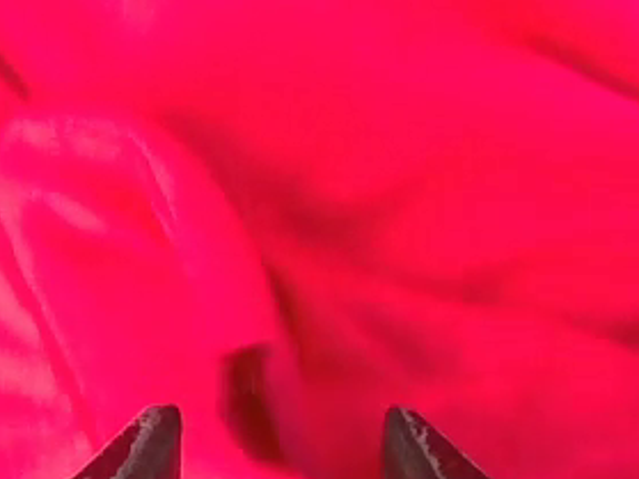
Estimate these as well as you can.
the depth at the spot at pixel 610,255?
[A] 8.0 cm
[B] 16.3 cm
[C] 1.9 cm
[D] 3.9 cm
B
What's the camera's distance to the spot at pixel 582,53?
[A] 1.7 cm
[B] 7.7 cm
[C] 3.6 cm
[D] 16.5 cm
D
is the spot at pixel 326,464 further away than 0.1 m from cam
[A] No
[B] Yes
B
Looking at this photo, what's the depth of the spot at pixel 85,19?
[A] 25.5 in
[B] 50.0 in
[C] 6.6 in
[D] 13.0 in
C
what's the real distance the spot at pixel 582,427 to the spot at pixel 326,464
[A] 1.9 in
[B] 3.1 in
A
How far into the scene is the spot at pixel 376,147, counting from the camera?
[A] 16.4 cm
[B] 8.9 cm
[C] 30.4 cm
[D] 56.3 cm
A
